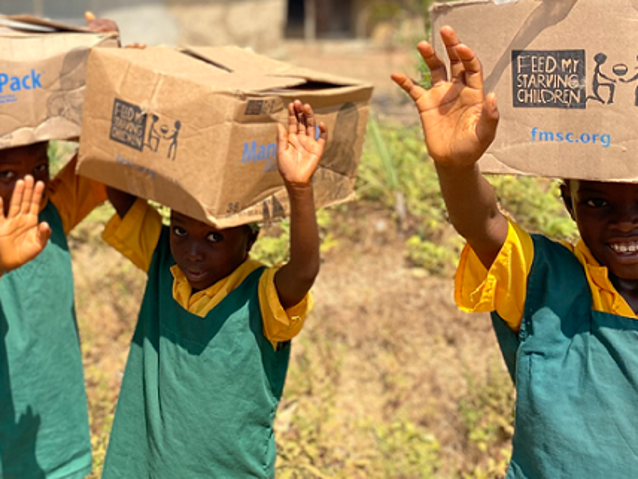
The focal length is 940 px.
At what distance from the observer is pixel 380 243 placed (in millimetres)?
4581

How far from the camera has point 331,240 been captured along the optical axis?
14.7 feet

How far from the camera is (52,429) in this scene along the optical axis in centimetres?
238

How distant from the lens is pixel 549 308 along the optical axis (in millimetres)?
1840

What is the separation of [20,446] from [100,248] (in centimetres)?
257

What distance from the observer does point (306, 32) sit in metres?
24.4

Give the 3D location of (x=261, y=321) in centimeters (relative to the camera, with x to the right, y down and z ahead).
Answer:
(-13, 18, 204)

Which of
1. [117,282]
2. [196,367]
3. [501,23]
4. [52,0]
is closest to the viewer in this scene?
[501,23]

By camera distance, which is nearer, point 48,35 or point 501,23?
point 501,23

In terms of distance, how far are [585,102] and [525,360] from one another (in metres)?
0.53

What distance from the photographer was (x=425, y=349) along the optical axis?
12.9 feet

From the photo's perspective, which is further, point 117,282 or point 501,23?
point 117,282

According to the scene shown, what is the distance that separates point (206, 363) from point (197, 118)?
0.55 m

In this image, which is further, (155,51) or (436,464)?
(436,464)

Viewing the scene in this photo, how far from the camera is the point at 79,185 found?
2.49m

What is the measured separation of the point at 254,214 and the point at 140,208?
1.51 ft

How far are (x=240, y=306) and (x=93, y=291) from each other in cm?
252

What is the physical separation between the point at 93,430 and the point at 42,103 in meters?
1.56

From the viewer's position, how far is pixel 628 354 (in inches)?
71.2

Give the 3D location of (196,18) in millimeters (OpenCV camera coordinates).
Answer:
(-1730, -3105, 13032)

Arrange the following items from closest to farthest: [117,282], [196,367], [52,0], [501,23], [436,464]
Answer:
[501,23]
[196,367]
[436,464]
[117,282]
[52,0]

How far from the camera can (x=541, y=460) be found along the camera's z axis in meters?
1.86

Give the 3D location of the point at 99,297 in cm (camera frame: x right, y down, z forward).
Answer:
(-103, 27, 435)
